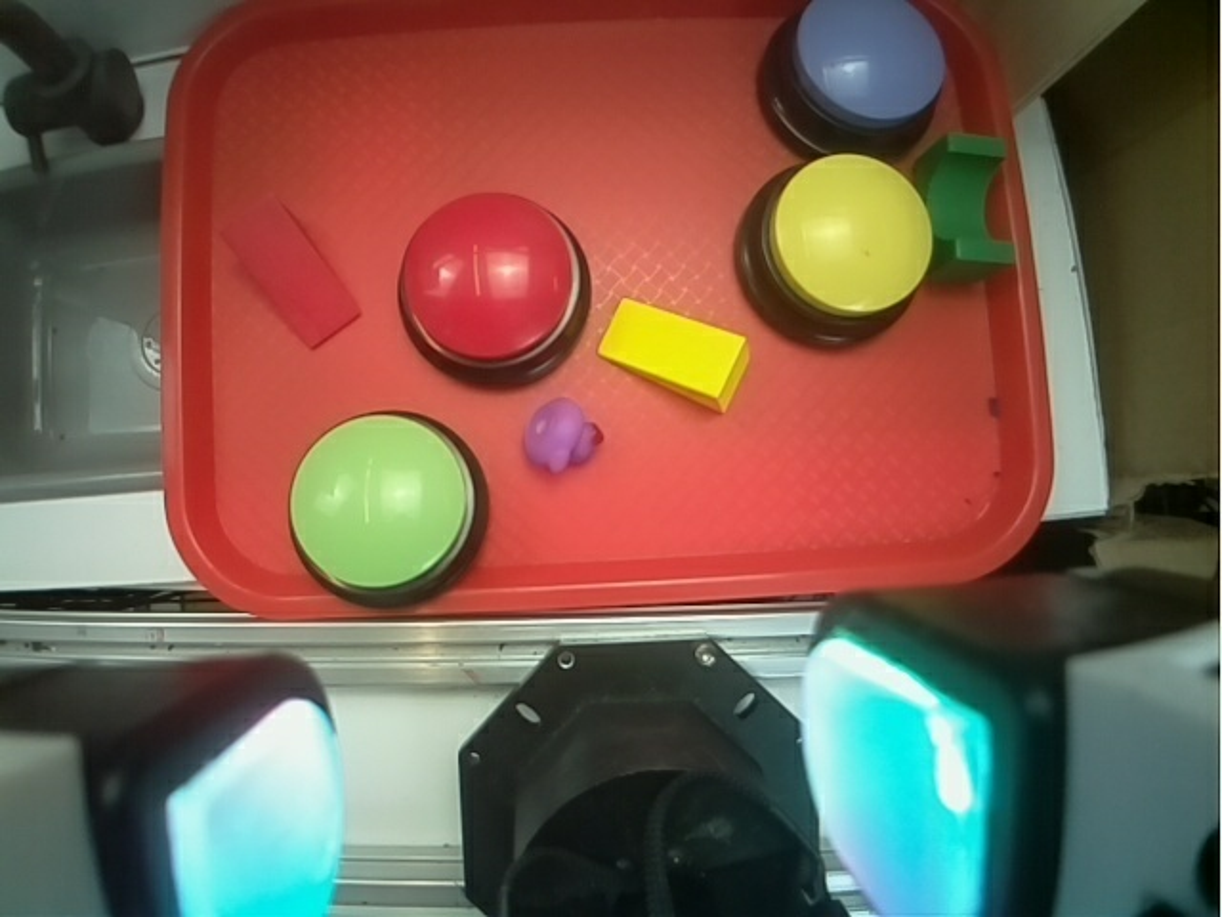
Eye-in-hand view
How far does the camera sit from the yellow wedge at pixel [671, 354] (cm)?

Roughly 28.1 cm.

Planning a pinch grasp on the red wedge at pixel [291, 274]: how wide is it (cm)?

Roughly 3.1 cm.

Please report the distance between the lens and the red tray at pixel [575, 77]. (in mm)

Roughly 303 mm.

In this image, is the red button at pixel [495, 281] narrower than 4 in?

Yes.

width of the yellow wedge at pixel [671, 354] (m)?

Roughly 0.032 m.

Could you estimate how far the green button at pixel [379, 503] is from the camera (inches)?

Roughly 9.7 in.

